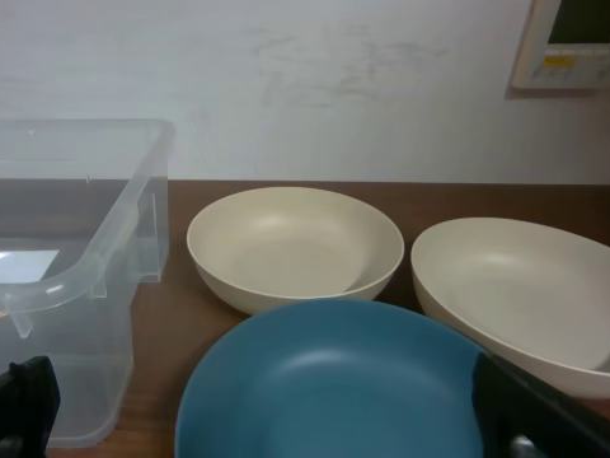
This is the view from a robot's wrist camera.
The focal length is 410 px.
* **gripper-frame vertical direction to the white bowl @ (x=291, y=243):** down
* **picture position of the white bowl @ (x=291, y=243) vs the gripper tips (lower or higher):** higher
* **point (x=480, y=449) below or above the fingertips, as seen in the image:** below
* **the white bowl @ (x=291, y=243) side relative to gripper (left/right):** right
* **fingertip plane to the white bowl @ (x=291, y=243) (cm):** 34.4
